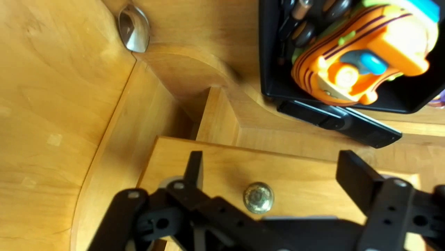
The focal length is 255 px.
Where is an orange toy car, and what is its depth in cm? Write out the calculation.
Location: (361, 59)
Edges: (342, 20), (389, 80)
Span in pixels = sqrt((389 - 342)^2 + (80 - 20)^2) = 76 px
True span ≈ 6.4 cm
Distance = focal length * true span / span in pixels = 255 * 6.4 / 76 = 21.5 cm
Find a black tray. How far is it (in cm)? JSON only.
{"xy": [266, 80], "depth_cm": 28.7}
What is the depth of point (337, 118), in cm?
35.4
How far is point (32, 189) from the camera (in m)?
0.25
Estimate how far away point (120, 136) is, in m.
0.34
